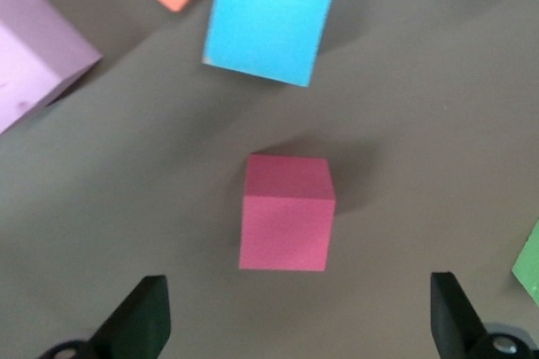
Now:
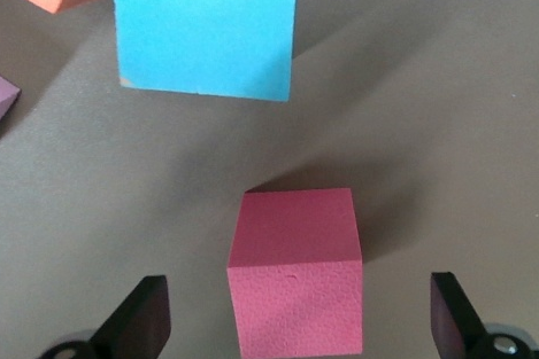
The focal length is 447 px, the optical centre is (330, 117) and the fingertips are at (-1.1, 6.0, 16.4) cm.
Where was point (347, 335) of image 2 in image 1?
[316, 256]
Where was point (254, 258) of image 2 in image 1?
[262, 193]
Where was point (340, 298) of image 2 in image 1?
[316, 227]
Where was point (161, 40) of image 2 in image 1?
[235, 38]
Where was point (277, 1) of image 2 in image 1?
[311, 25]
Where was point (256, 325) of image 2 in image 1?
[255, 240]
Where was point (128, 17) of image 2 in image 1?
[218, 21]
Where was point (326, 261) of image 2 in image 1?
[312, 198]
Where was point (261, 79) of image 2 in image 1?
[292, 71]
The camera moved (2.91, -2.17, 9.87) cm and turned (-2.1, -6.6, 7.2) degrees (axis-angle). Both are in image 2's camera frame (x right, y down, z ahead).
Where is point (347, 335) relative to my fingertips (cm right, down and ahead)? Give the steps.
Match in image 1: (316, 256)
Lens distortion: small
Corrected for the turn = (316, 256) rotated by (2.1, 6.6, -7.2) degrees = (384, 236)
Parallax in y = 236 - 335 = -99 px
Pixels from centre = 236 - 117 = 119 px
Depth = (focal length × move down - pixels from centre × move ahead) / parallax = (447 × (-2.17) - 119 × 9.87) / (-99) = (-969.99 - 1174.53) / (-99) = -2144.52 / (-99) = 21.7 cm
Right of the camera ≈ 0.9 cm
Down from the camera ≈ 10.7 cm
From the fingertips = (right, down, depth) - fingertips = (0.9, 10.7, 21.7) - (-1.1, 6.0, 16.4) = (2.0, 4.7, 5.3) cm
Is that point where the fingertips would close? no
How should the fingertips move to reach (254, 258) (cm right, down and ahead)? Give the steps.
Match in image 1: (262, 193)
Lens distortion: small
Corrected for the turn = (262, 193) rotated by (2.1, 6.6, -7.2) degrees = (323, 180)
Parallax in y = 180 - 258 = -78 px
Pixels from centre = 180 - 117 = 63 px
Depth = (focal length × move down - pixels from centre × move ahead) / parallax = (447 × (-2.17) - 63 × 9.87) / (-78) = (-969.99 - 621.81) / (-78) = -1591.8 / (-78) = 20.4 cm
Right of the camera = (x - centre x) × depth / focal length = (254 - 330) × 20.4 / 447 = -3.5 cm
Down from the camera = (y - centre y) × depth / focal length = (258 - 117) × 20.4 / 447 = 6.4 cm
From the fingertips = (right, down, depth) - fingertips = (-3.5, 6.4, 20.4) - (-1.1, 6.0, 16.4) = (-2.4, 0.4, 4.0) cm
Is that point where the fingertips would close? no
